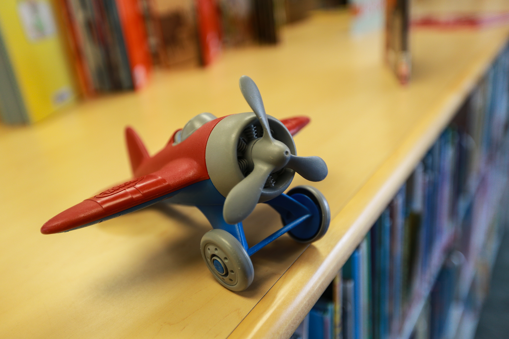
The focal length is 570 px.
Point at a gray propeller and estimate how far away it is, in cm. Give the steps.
Position in the image: (265, 161)
Opposite edges: (243, 219), (253, 81)
Span in pixels = √((253 − 243)² + (219 − 81)²) = 138 px
Real span ≈ 8.6 cm
Depth = focal length × real span ÷ span in pixels = 570 × 8.6 ÷ 138 = 35.5 cm
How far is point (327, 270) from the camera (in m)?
0.408
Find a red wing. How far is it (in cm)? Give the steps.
Position in the image: (126, 196)
Opposite edges: (41, 231), (199, 168)
Span in pixels = √((199 − 41)² + (231 − 168)²) = 170 px
Real span ≈ 10.9 cm
Depth = focal length × real span ÷ span in pixels = 570 × 10.9 ÷ 170 = 36.5 cm
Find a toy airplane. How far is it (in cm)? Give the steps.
Position in the image: (220, 183)
Opposite edges: (43, 226), (326, 173)
Span in pixels = √((326 − 43)² + (226 − 173)²) = 288 px
Real span ≈ 18.9 cm
Depth = focal length × real span ÷ span in pixels = 570 × 18.9 ÷ 288 = 37.4 cm
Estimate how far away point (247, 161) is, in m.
0.370
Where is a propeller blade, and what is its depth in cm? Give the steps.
Position in the image: (254, 101)
Opposite edges: (243, 75), (271, 138)
Span in pixels = √((271 − 243)² + (138 − 75)²) = 69 px
Real span ≈ 4.4 cm
Depth = focal length × real span ÷ span in pixels = 570 × 4.4 ÷ 69 = 36.3 cm
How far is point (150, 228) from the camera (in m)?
0.482
